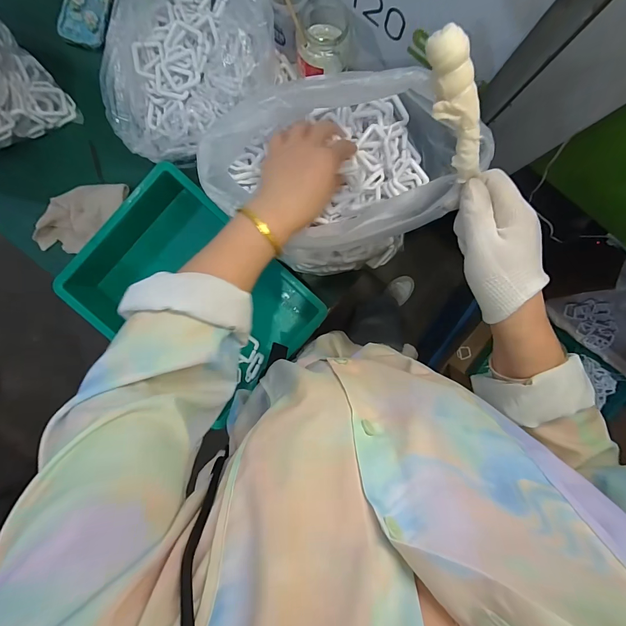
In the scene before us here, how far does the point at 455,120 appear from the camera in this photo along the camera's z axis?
0.236 meters

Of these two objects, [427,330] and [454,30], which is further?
[427,330]

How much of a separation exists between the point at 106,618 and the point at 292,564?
0.263ft

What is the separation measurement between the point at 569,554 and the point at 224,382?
0.898 feet

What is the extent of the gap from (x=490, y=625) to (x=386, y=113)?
484mm

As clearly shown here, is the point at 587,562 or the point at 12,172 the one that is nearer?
the point at 587,562

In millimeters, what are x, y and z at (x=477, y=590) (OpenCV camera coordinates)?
(70, 119, 141)

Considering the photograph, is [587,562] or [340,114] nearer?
[587,562]

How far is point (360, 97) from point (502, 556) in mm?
414

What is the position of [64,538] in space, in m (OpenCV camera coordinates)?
(-0.125, 0.113, 0.165)

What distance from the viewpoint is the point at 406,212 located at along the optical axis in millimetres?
367

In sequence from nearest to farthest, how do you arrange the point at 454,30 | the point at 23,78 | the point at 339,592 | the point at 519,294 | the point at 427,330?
the point at 339,592
the point at 454,30
the point at 519,294
the point at 23,78
the point at 427,330

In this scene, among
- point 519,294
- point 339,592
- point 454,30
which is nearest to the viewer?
point 339,592

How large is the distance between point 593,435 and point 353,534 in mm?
265

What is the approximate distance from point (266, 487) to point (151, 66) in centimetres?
58.8

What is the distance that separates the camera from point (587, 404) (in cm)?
27.7

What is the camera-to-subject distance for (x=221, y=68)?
0.483 m

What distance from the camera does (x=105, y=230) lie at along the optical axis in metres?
0.497

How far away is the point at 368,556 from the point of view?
0.532ft

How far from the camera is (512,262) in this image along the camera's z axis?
0.257m

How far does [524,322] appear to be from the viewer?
0.870 ft

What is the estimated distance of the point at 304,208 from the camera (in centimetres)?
34.1

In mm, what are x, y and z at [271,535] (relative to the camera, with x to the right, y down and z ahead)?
(-21, 112, 166)
